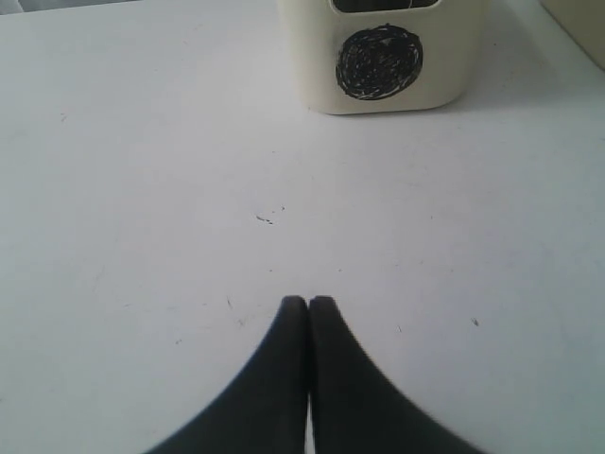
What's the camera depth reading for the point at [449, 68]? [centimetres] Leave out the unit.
33.8
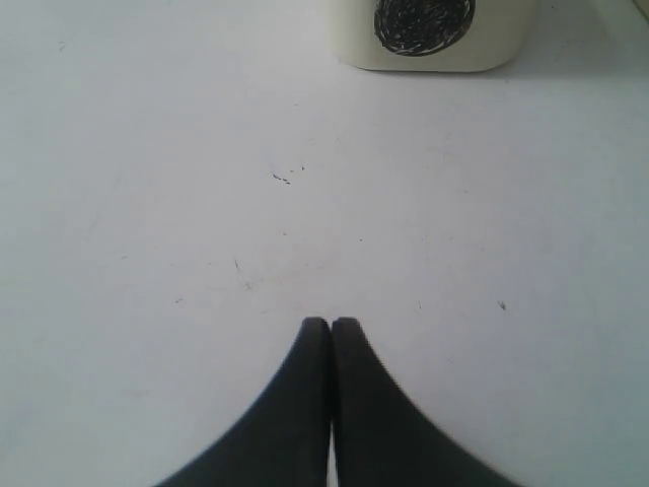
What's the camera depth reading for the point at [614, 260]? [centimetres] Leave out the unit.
25.1
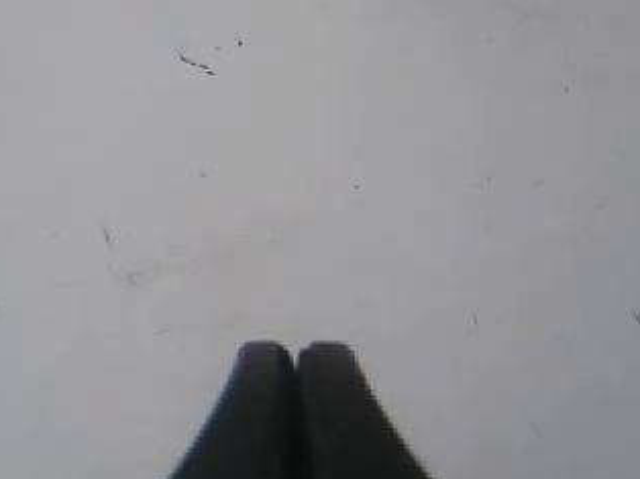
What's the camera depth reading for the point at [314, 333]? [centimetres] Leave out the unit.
23.2
